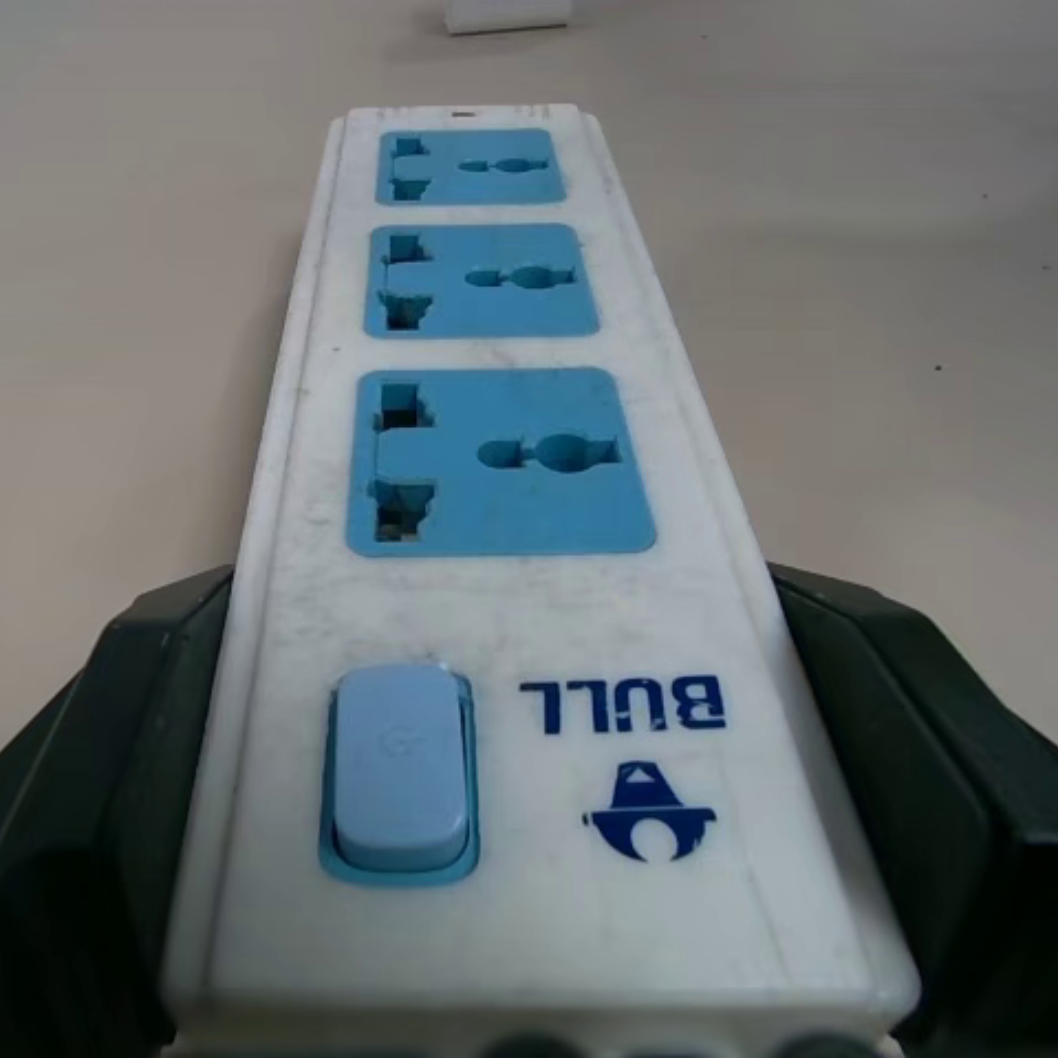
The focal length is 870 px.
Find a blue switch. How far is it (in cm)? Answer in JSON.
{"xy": [400, 781], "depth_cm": 6.9}
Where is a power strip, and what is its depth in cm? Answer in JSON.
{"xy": [523, 783], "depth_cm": 7.2}
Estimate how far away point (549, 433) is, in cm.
10.3
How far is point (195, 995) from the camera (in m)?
0.06
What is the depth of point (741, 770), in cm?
7.2
